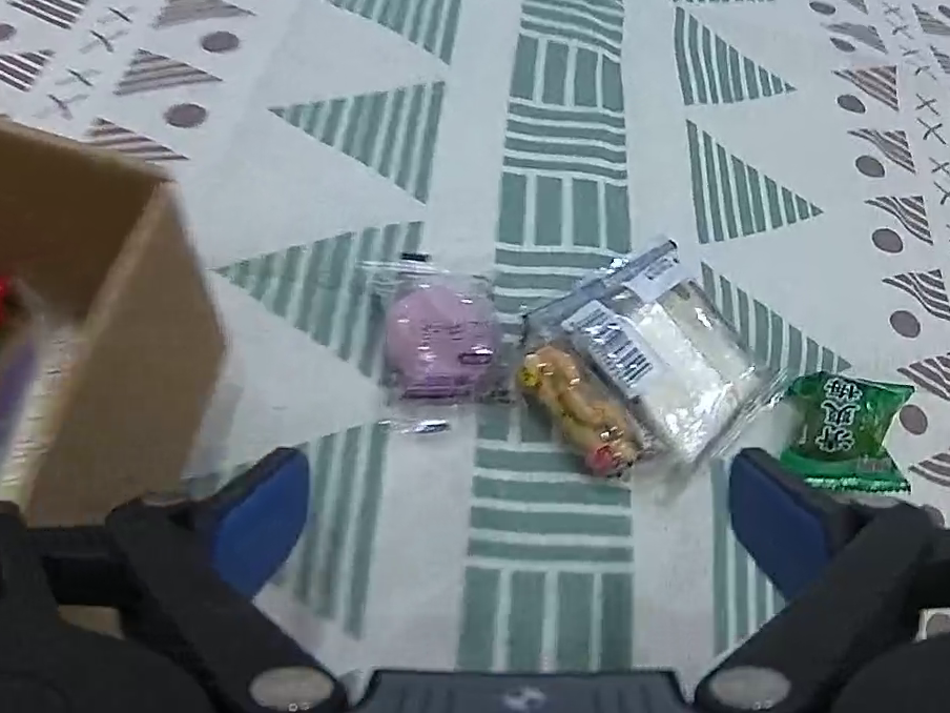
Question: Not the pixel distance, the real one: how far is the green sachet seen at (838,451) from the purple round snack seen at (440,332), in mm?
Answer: around 142 mm

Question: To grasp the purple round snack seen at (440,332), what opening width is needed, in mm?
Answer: around 36 mm

